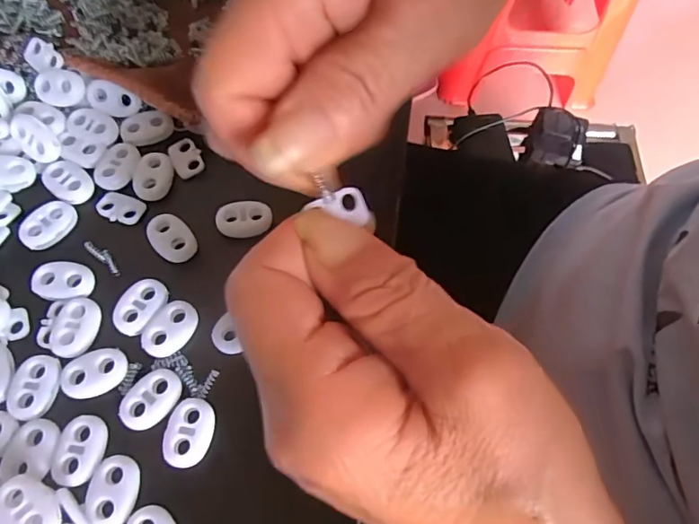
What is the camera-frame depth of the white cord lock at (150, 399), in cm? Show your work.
Opposite edges: (125, 425), (176, 374)
Real size across the line of sight ≈ 2.5 cm
Size in pixels = sqrt((176 - 125)^2 + (425 - 374)^2) = 72 px
Focal length ≈ 530 px
Distance from the camera = focal length * real size / size in pixels = 530 * 2.5 / 72 = 18.4 cm
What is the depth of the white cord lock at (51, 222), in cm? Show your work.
Opposite edges: (23, 245), (72, 206)
Real size across the line of sight ≈ 2.5 cm
Size in pixels = sqrt((72 - 23)^2 + (245 - 206)^2) = 63 px
Distance from the camera = focal length * real size / size in pixels = 530 * 2.5 / 63 = 21.0 cm
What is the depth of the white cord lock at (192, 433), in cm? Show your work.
Opposite edges: (200, 398), (177, 468)
Real size across the line of sight ≈ 2.5 cm
Size in pixels = sqrt((200 - 177)^2 + (468 - 398)^2) = 74 px
Distance from the camera = focal length * real size / size in pixels = 530 * 2.5 / 74 = 17.9 cm
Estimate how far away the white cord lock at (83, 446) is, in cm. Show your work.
Opposite edges: (93, 415), (66, 487)
Real size across the line of sight ≈ 2.6 cm
Size in pixels = sqrt((93 - 66)^2 + (487 - 415)^2) = 77 px
Distance from the camera = focal length * real size / size in pixels = 530 * 2.6 / 77 = 17.9 cm
